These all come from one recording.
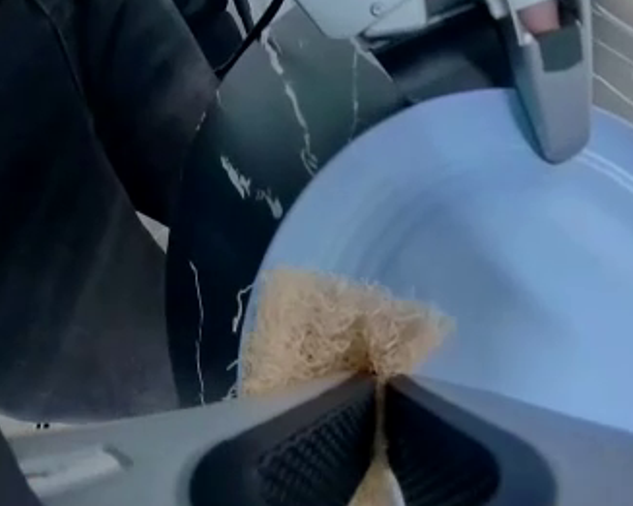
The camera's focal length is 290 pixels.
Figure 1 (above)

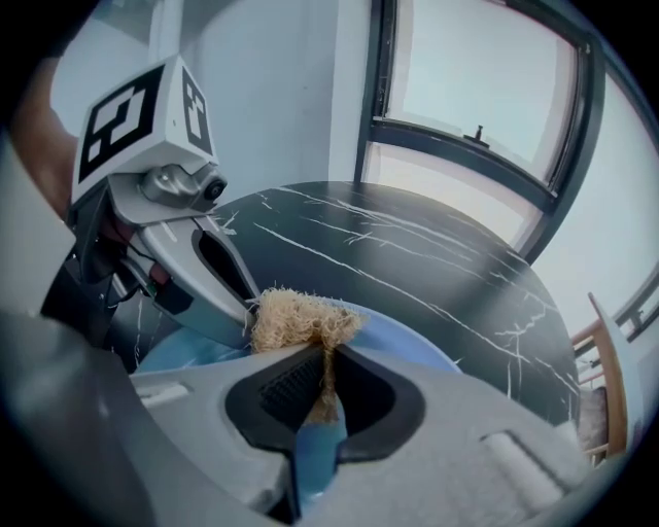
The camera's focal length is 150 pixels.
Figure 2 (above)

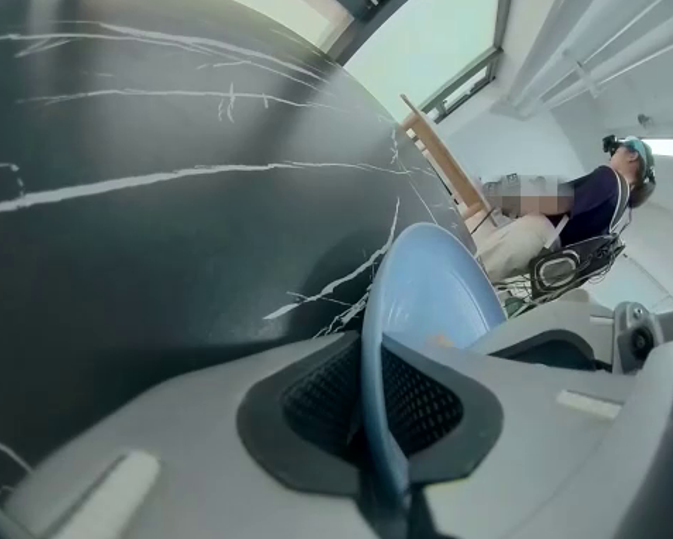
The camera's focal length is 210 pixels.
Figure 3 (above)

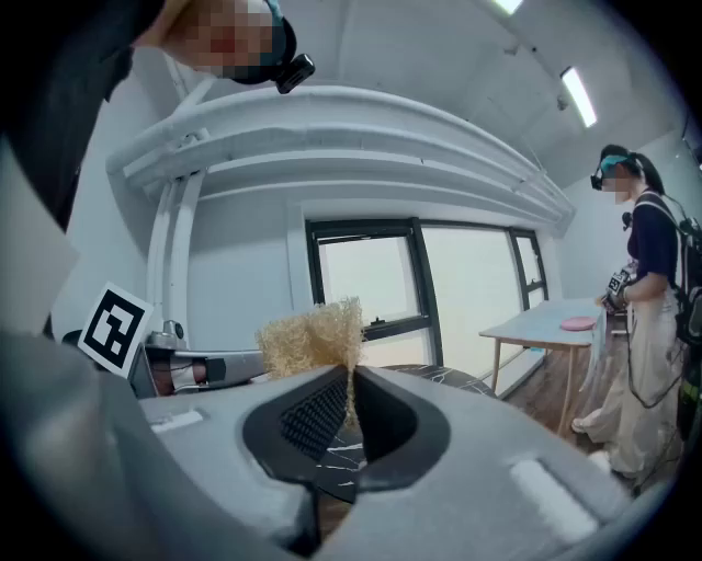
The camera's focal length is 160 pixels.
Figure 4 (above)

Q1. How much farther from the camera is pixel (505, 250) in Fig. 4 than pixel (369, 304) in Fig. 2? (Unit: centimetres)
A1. 156.8 cm

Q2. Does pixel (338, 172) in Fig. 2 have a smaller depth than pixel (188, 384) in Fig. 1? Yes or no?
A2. no

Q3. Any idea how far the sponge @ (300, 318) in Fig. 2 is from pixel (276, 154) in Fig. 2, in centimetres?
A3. 53.9 cm

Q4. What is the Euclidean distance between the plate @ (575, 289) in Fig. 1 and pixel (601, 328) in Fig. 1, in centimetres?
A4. 2.3 cm

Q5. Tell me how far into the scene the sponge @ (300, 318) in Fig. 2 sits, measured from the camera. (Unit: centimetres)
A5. 10.6 cm

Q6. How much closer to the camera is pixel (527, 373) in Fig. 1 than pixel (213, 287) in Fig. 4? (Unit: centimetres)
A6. 65.2 cm

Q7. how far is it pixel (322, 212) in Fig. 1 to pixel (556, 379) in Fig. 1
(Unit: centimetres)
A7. 12.9 cm

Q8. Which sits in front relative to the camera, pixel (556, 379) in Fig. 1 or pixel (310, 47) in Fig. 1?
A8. pixel (556, 379) in Fig. 1

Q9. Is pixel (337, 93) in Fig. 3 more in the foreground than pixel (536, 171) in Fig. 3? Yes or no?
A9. yes

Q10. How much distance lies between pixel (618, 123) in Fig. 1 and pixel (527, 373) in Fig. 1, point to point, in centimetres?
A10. 14.1 cm

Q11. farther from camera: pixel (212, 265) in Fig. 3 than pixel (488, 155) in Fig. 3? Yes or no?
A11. no

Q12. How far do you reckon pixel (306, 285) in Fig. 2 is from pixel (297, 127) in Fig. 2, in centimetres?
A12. 49.0 cm

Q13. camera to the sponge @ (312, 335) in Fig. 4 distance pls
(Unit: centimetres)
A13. 9.9 cm

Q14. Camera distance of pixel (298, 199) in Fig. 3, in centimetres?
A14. 13.3 cm

